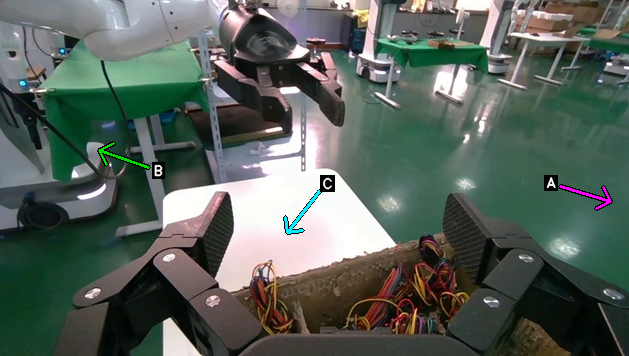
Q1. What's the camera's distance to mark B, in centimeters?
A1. 184 centimeters

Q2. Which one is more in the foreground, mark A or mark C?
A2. Mark C

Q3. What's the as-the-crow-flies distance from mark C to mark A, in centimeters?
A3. 256 centimeters

